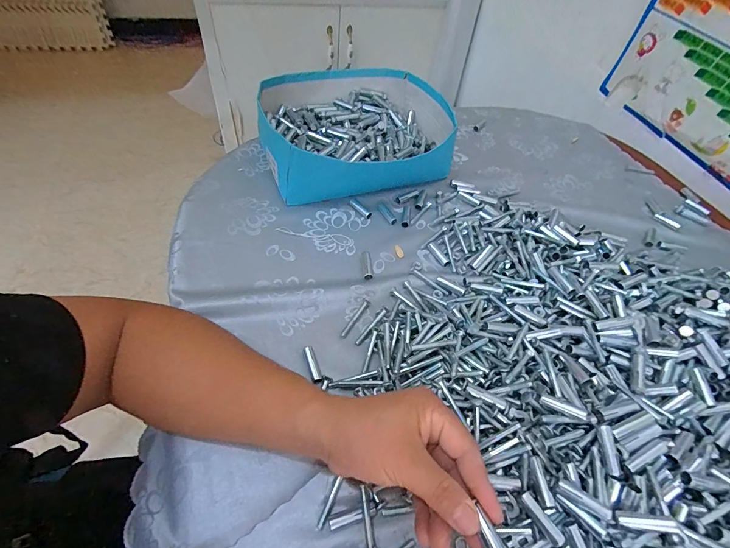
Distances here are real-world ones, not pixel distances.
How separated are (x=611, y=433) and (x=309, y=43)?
4.212ft

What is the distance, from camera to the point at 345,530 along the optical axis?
0.287 metres

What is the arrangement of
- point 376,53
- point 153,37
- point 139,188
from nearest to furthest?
point 376,53
point 139,188
point 153,37

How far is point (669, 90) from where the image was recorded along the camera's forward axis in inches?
25.55

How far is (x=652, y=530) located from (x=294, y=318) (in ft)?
1.197

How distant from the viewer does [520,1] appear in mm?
1060

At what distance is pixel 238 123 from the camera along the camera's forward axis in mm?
1184

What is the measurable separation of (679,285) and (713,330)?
0.225 ft

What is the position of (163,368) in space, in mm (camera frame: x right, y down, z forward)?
(-164, 77, 284)

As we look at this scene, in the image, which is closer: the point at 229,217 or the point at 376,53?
the point at 229,217

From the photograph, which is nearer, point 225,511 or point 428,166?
point 225,511

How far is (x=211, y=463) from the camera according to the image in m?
0.307

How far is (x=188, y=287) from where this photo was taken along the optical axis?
0.413 meters

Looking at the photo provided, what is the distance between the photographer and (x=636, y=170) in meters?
0.657

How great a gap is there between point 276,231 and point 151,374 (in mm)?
247

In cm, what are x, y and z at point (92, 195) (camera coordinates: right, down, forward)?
(-112.8, -32.4, 144.2)

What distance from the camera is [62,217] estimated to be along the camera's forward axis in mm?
1378

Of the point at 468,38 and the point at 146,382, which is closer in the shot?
the point at 146,382

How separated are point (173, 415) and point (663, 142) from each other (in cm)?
92.3

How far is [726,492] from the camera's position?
0.953ft

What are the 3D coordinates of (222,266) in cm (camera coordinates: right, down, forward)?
(-17.9, -0.9, 43.6)

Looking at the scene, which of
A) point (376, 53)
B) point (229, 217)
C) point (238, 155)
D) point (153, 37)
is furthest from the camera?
point (153, 37)

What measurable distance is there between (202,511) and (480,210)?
500 millimetres
